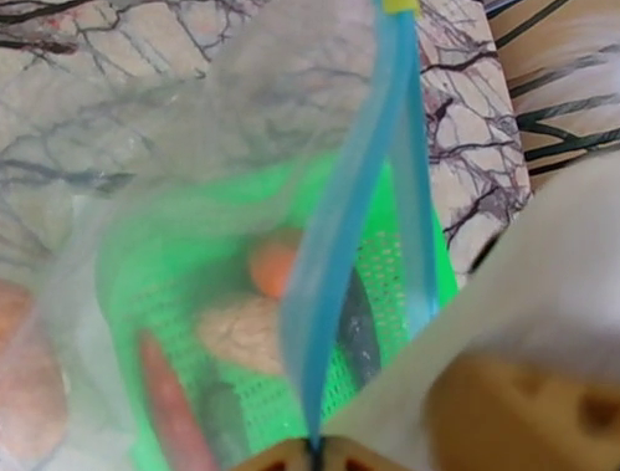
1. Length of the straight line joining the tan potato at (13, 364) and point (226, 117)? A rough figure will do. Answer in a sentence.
That's roughly 24 centimetres.
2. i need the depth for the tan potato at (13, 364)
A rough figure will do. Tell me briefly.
About 28 centimetres from the camera.
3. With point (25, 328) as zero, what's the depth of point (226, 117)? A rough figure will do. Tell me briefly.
10 centimetres behind.
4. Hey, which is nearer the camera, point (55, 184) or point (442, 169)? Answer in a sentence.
Pretty sure it's point (55, 184).
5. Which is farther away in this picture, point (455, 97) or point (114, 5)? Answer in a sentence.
Point (455, 97) is farther.
